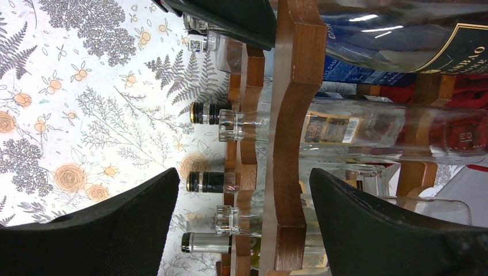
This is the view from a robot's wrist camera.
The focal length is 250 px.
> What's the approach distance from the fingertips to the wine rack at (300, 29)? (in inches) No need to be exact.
1
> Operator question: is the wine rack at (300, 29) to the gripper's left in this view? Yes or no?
no
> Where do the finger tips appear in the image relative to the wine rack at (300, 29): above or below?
below
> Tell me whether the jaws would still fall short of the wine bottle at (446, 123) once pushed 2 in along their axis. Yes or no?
yes
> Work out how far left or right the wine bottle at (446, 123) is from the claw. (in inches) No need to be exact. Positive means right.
8
